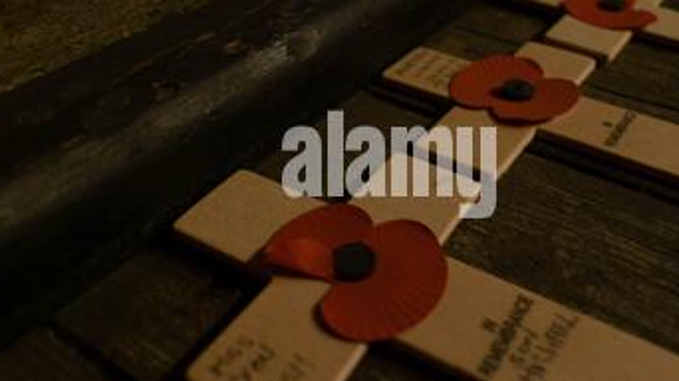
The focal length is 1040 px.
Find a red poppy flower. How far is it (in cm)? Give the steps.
Position in the image: (364, 268)
Endpoints: (276, 233), (437, 300)
Apparent size = √((437 − 276)² + (300 − 233)²) = 174 px
Real size ≈ 3.4 cm
Depth = focal length × real size ÷ apparent size = 1040 × 3.4 ÷ 174 = 20.3 cm
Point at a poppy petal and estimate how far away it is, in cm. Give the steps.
Position in the image: (390, 286)
Endpoints: (342, 336), (435, 239)
Apparent size = √((435 − 342)² + (336 − 239)²) = 134 px
Real size ≈ 2.6 cm
Depth = focal length × real size ÷ apparent size = 1040 × 2.6 ÷ 134 = 20.2 cm
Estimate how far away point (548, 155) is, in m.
0.242
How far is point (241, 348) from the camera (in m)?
0.191
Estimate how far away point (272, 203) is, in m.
0.222
